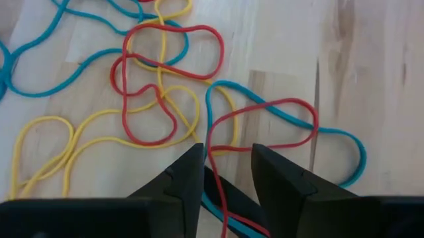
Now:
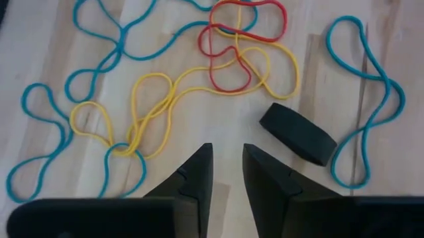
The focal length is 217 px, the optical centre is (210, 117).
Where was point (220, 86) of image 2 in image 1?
[137, 137]
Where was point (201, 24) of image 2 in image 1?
[117, 52]
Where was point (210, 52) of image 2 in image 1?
[124, 90]
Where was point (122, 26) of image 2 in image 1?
[11, 50]
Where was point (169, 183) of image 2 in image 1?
on the gripper
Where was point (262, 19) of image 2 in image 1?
[193, 49]
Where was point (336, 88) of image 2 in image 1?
[283, 141]
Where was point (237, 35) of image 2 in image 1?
[160, 69]
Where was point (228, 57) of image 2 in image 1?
[148, 97]
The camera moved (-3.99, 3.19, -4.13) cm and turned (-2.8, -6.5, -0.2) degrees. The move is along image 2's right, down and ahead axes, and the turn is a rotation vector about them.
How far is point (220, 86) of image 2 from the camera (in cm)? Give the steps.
In image 1: (137, 137)
Lens distortion: small
Without the rotation = (137, 137) rotated by (2.8, 6.5, 0.2) degrees = (164, 126)
Parallax in x = 164 - 220 = -56 px
Pixels from centre = 164 - 210 = -46 px
Depth = (focal length * move right - pixels from centre * move ahead) / parallax = (217 * (-3.99) - (-46) * (-4.13)) / (-56) = (-865.83 - 189.98) / (-56) = -1055.81 / (-56) = 18.9 cm
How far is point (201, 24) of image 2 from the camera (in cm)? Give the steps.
In image 1: (117, 52)
Lens distortion: small
Without the rotation = (117, 52) rotated by (2.8, 6.5, 0.2) degrees = (144, 43)
Parallax in x = 144 - 201 = -57 px
Pixels from centre = 144 - 210 = -66 px
Depth = (focal length * move right - pixels from centre * move ahead) / parallax = (217 * (-3.99) - (-66) * (-4.13)) / (-57) = (-865.83 - 272.58) / (-57) = -1138.41 / (-57) = 20.0 cm
